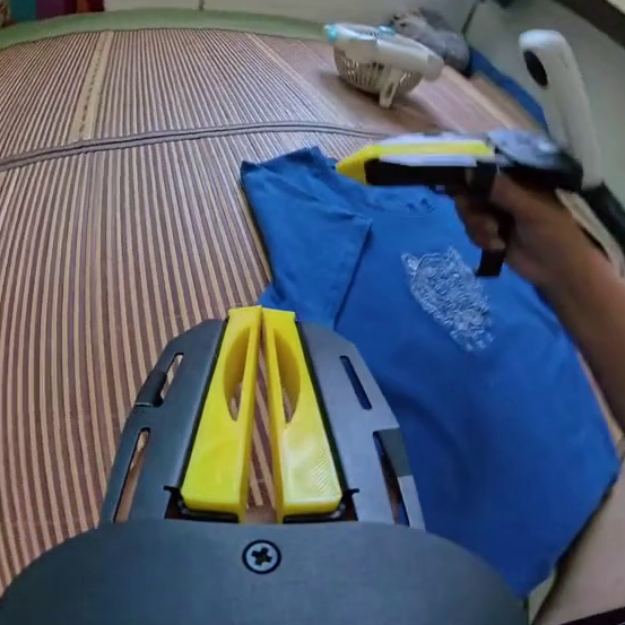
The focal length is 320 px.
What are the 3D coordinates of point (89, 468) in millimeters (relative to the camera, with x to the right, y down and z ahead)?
(-198, 147, 223)

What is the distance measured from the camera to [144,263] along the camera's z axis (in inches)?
13.71

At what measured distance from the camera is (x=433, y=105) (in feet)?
3.421

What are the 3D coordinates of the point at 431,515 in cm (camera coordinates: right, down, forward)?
(14.6, 22.8, 31.4)

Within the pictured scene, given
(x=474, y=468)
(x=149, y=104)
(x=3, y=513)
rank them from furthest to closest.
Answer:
(x=149, y=104), (x=474, y=468), (x=3, y=513)

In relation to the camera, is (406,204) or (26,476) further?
(406,204)

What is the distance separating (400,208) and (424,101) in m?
0.832

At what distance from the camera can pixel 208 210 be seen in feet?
1.374

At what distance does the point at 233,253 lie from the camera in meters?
0.393

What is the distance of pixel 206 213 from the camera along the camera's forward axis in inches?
16.33

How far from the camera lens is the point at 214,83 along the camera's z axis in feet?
2.142

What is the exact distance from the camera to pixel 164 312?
32.5cm

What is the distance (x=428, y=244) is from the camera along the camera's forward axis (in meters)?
0.530

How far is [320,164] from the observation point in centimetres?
52.5

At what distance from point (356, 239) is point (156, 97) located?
1.816 feet

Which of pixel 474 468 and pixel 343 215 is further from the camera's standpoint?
pixel 343 215

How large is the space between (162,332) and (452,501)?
39.3 centimetres

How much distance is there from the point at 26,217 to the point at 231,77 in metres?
0.653

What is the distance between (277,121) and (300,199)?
284 millimetres

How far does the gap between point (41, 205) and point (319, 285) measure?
423 mm

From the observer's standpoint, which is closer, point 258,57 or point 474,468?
point 474,468

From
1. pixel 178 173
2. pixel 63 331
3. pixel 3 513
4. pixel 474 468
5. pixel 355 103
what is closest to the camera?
pixel 3 513

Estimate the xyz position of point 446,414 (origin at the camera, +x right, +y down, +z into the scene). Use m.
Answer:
(0.175, 0.127, 0.383)
